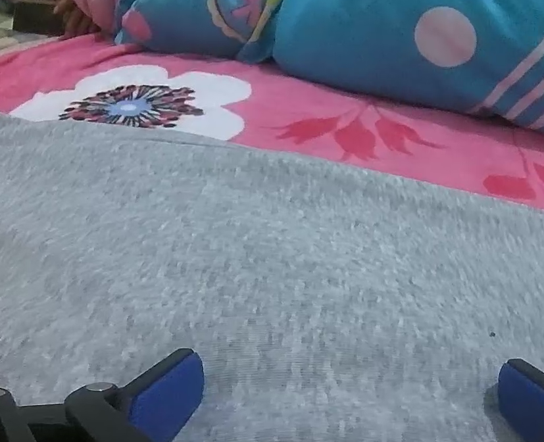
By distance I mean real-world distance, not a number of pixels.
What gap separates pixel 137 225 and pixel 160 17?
44.4 centimetres

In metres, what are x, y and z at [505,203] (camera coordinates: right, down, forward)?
(0.139, -0.012, 0.271)

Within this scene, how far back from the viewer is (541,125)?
42.1cm

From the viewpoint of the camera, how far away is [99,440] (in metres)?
0.078

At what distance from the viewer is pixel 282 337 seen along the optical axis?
163 millimetres

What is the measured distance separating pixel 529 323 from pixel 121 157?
230 millimetres

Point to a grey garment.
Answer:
(231, 263)

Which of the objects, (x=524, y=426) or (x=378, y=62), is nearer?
(x=524, y=426)

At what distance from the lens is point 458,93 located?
440mm

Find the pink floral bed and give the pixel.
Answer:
(415, 138)

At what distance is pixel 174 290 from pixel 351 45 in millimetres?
373

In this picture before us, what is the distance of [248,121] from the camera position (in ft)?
1.382

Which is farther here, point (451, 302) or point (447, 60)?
point (447, 60)

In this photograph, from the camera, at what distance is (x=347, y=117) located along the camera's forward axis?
0.448m

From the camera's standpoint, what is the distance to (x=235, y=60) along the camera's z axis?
0.586m

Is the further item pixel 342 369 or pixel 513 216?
pixel 513 216

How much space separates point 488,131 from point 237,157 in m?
0.279

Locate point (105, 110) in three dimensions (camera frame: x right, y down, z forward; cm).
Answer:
(-15.6, -10.1, 43.1)

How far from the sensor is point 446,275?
206 mm
